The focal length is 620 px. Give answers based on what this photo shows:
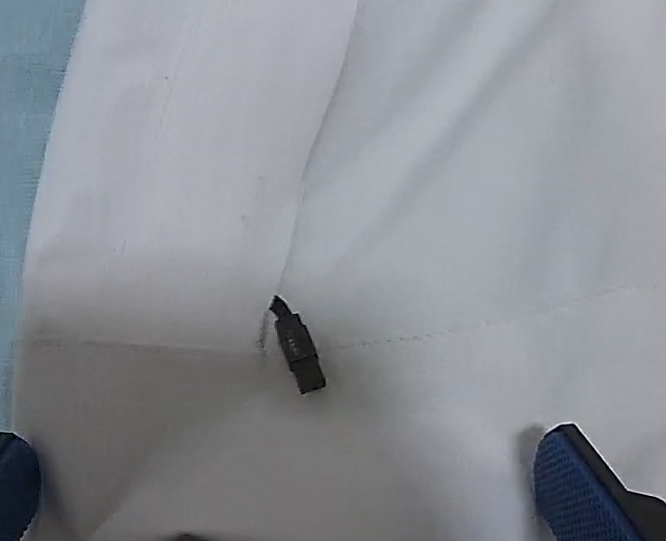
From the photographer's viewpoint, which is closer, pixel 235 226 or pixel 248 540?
pixel 248 540

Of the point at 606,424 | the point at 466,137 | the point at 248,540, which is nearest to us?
the point at 248,540

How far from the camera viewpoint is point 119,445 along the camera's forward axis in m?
0.117

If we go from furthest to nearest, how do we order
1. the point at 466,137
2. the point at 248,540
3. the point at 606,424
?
the point at 466,137, the point at 606,424, the point at 248,540

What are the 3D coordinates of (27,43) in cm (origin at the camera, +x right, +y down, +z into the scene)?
(-8.8, -6.7, 15.5)

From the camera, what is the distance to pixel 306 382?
0.447 feet

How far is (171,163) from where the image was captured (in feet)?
0.448

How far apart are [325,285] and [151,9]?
0.276 ft

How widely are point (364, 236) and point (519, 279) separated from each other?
0.040m

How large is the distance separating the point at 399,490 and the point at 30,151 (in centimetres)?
12.6

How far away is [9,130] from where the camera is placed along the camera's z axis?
149 millimetres

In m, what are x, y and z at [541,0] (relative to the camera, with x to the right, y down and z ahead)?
(0.067, -0.084, 0.172)

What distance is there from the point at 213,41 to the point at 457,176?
0.231 ft

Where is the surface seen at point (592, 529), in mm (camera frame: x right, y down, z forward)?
(45, 44, 93)

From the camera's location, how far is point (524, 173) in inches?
6.07

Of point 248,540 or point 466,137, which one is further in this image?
point 466,137

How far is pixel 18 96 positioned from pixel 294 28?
0.079 m

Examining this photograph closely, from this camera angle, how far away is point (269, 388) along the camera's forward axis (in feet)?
0.448

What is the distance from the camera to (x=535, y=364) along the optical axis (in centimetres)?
13.8

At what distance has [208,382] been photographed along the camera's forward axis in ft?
0.430

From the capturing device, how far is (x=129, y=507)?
0.111 m

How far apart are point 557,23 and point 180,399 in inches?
5.86
